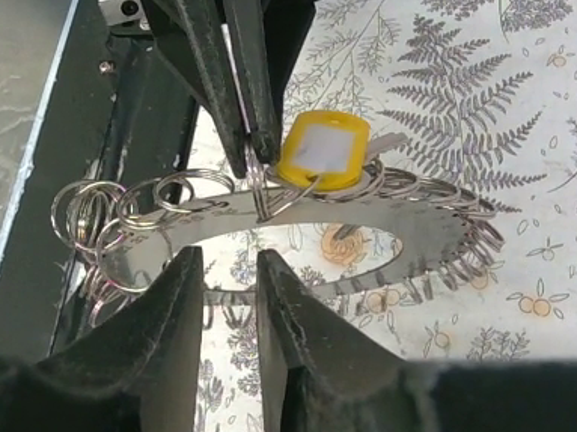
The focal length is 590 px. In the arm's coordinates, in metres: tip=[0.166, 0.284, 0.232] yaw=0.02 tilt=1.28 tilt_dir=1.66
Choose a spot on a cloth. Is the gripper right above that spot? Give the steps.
Cloth: pixel (512, 21)
Where the gripper would land: (324, 365)
Offset right in the image: about 0.142 m
Offset up in the image: about 0.222 m
Image right, in the arm's axes = (cos(yaw), sin(yaw)) = (cos(0.02), sin(0.02)) = (1.000, 0.020)
Image up, in the arm's axes = (-sin(yaw), cos(yaw)) = (-0.020, 1.000)
Move = offset right * image right + offset up * image up = 0.142 * (1.000, 0.020) + 0.222 * (-0.020, 1.000) = (0.138, 0.225) m
Target = tip + move = (0.166, 0.284) + (0.138, 0.225) = (0.304, 0.509) m
Length of the move = sqrt(0.138^2 + 0.225^2) = 0.264 m
Lined up (within 0.02 m)? 0.264 >= 0.02, so no
